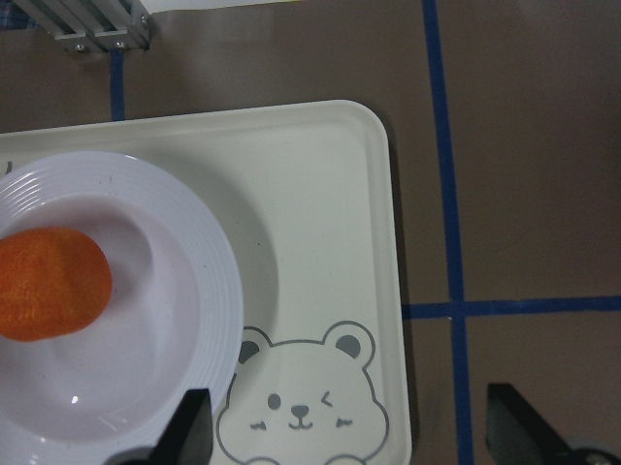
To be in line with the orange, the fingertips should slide 15.9 centimetres left.
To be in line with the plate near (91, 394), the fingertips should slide 16.6 centimetres left.
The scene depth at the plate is 31.4 centimetres.
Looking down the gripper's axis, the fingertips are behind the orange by 9.9 centimetres.
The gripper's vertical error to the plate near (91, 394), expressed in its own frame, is 7.2 centimetres down.
